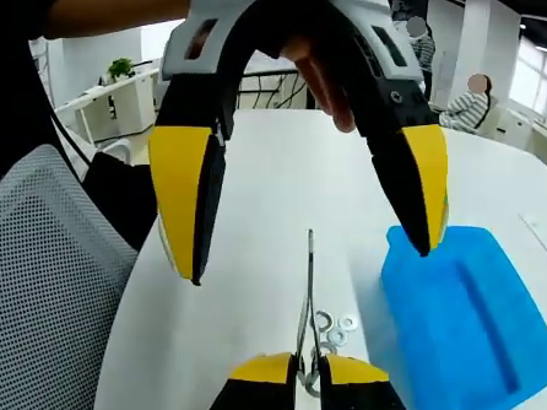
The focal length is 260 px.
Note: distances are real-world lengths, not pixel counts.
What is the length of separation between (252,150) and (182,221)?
1.275 feet

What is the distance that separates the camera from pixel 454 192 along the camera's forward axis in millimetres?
350

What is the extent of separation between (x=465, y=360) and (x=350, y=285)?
0.125 meters

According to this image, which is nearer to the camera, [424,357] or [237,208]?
[424,357]

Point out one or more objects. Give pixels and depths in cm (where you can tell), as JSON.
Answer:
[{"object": "blue container", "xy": [470, 318], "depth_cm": 16.8}, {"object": "white table", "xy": [226, 308], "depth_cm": 19.9}, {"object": "tweezers", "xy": [310, 295]}, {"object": "washers", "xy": [336, 329], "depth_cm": 17.9}]

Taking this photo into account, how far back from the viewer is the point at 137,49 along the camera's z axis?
3298mm

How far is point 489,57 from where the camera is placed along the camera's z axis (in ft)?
7.558

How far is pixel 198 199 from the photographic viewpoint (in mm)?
76

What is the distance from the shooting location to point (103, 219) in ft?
0.743

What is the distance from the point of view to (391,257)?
0.629ft

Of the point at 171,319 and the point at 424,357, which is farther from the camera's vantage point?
the point at 171,319

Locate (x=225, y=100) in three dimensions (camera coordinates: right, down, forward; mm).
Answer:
(-18, -38, 89)

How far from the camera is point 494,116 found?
272.2cm

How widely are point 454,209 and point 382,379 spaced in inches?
13.19

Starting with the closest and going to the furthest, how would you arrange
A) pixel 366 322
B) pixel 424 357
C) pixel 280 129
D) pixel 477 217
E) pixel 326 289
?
pixel 424 357, pixel 366 322, pixel 326 289, pixel 477 217, pixel 280 129

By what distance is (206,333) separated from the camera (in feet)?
0.592

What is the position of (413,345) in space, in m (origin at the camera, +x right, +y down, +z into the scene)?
(0.095, 0.096, 0.140)

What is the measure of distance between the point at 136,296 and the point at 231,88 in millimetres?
202
